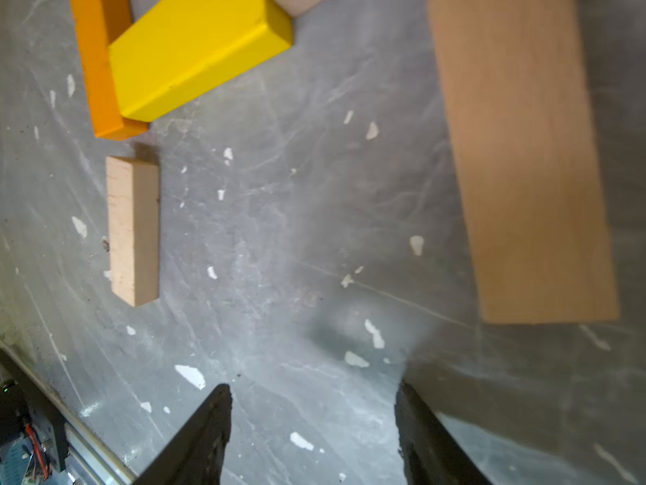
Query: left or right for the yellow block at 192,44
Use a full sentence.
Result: With respect to the fingers, the yellow block at 192,44 is located on the left.
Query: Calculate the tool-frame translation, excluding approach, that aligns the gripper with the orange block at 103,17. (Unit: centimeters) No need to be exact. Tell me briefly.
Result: Move the gripper 10cm to the left and 12cm up.
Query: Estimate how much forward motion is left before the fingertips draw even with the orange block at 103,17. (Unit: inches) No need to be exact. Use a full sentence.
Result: The forward distance from the fingertips along the gripper's axis to the orange block at 103,17 is 4in.
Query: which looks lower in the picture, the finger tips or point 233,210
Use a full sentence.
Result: In the picture, the finger tips appear lower than point 233,210.
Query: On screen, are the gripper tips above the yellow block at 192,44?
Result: No.
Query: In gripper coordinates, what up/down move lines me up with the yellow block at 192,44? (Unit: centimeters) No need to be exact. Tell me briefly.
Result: You'd move 11cm up.
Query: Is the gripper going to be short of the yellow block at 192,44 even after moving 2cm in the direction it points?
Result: Yes.
